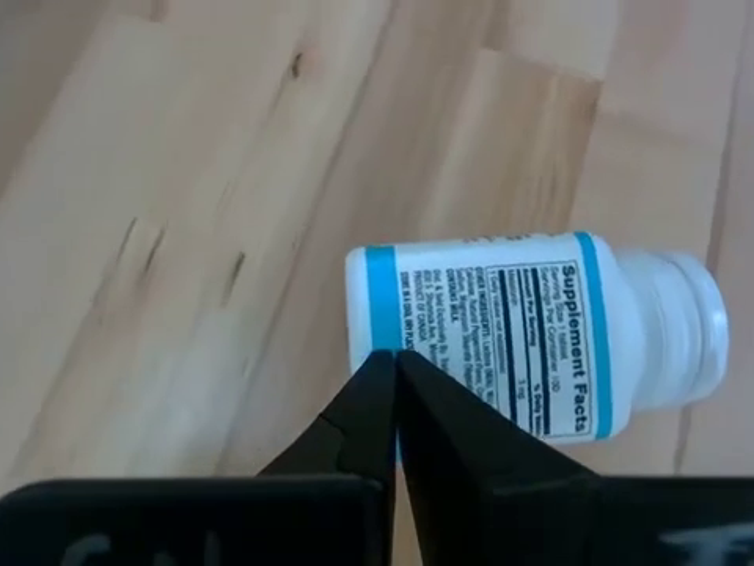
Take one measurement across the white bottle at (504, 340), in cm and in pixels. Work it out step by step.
Real size ~ 7.9 cm
Edge pixels: (351, 346), (727, 332)
Size in the image = sqrt((727 - 351)**2 + (346 - 332)**2) = 376 px
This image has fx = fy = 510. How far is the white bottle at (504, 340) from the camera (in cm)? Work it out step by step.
Depth = focal length * real size / size in the image = 510 * 7.9 / 376 = 10.7 cm
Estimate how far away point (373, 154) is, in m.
0.152
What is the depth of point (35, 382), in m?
0.137
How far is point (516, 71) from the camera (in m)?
0.158
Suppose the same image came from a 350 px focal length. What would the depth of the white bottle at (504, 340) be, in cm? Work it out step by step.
Depth = focal length * real size / size in the image = 350 * 7.9 / 376 = 7.4 cm
